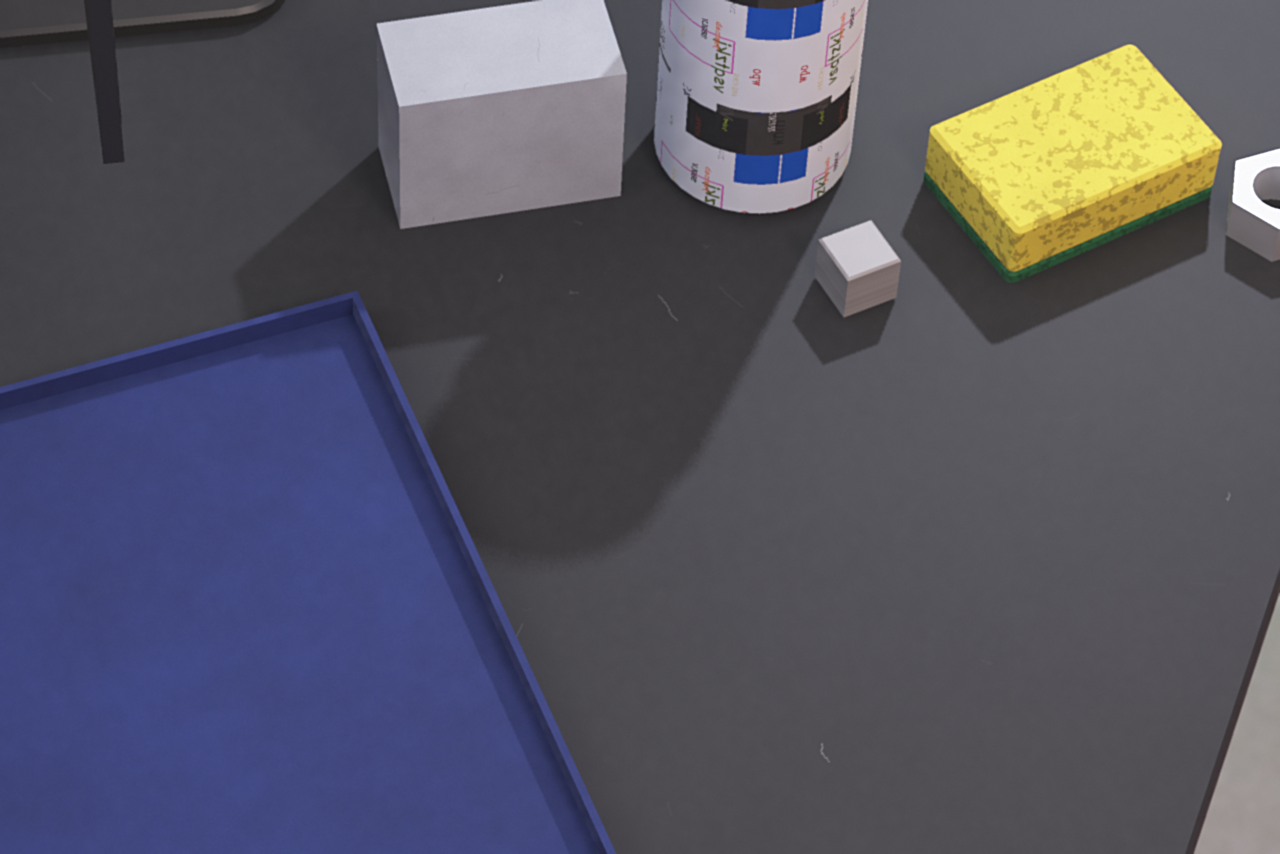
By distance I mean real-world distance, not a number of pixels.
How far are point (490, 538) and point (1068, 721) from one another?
22.8 cm

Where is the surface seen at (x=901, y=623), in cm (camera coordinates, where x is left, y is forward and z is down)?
(-9.8, 154.7, 7.3)

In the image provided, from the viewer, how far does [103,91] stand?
5.003 ft

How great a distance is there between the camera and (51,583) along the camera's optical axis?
60.64 inches

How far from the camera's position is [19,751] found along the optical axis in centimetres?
149.3

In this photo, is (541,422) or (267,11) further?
(267,11)

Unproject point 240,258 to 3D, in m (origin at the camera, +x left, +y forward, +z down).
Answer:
(0.159, 1.648, -0.067)

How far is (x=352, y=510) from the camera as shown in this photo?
1567 millimetres

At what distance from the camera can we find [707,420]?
5.266 ft

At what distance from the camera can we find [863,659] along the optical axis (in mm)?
1536

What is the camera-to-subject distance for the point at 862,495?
1.58 metres

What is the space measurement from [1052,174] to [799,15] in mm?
137

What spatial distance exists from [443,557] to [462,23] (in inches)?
8.79

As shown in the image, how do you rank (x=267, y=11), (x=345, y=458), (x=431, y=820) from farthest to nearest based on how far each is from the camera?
(x=267, y=11)
(x=345, y=458)
(x=431, y=820)

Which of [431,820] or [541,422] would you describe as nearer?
[431,820]

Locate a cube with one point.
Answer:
[857,268]

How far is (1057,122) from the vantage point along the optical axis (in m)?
1.67

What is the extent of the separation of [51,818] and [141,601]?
0.10 metres
